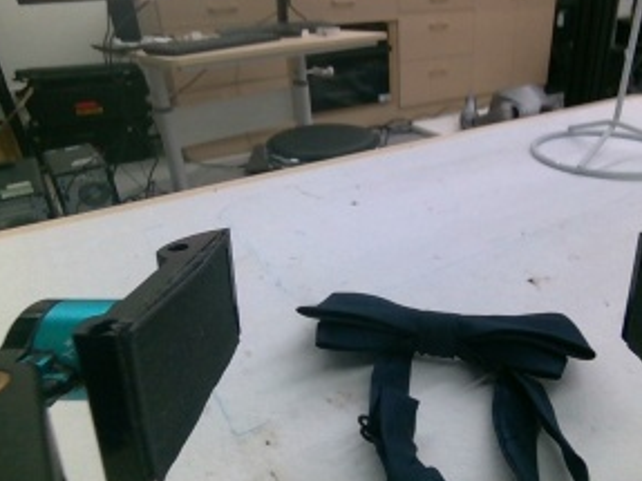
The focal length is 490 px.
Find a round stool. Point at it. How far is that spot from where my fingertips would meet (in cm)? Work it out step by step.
Where the fingertips would meet: pixel (424, 264), depth ~ 11.4 cm
Round stool: pixel (314, 142), depth ~ 131.3 cm
Forward = object depth - fingertip depth = 131.3 - 11.4 = 119.9 cm
Right of the fingertips ~ -19.5 cm
Down from the fingertips ~ -25.2 cm
Total distance = sqrt(forward**2 + right**2 + down**2) = sqrt(119.9**2 + (-19.5)**2 + (-25.2)**2) = 124.1 cm
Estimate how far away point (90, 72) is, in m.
2.213
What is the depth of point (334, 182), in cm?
41.3
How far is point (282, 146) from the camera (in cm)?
128.5
